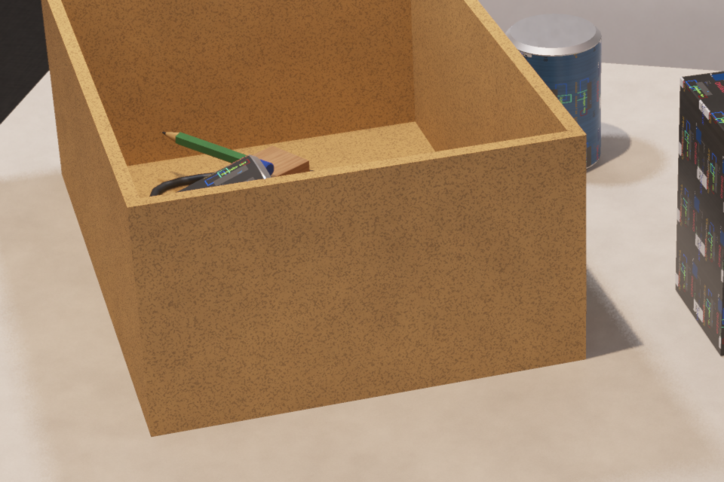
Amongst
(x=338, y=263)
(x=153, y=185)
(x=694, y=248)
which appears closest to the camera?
(x=338, y=263)

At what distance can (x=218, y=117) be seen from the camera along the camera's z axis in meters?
1.889

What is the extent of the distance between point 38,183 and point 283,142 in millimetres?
199

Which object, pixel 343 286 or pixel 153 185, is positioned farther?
pixel 153 185

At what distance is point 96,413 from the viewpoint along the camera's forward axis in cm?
157.4

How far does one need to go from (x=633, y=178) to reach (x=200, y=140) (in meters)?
0.336

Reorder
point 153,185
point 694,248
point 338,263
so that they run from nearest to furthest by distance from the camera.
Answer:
1. point 338,263
2. point 694,248
3. point 153,185

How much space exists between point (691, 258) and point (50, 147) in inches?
22.50

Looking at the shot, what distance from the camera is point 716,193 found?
1.561 metres

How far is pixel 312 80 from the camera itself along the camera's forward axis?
189.6 centimetres

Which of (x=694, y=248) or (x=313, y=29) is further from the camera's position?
(x=313, y=29)

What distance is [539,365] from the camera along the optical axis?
1599 millimetres

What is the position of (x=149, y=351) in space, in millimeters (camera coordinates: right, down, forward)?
(-136, 71, 1516)

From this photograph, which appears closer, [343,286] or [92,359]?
[343,286]

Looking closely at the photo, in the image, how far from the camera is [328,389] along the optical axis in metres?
1.564

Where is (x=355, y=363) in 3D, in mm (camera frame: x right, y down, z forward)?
(-4, 81, 1560)

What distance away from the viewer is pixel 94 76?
1.845 metres

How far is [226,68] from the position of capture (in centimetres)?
187.1

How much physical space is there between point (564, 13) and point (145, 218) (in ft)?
2.516

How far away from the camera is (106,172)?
5.083 ft

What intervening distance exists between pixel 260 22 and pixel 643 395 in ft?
1.585

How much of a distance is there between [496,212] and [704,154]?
15.1 centimetres

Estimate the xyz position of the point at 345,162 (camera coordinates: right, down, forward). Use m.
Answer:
(-0.013, -0.062, 1.877)
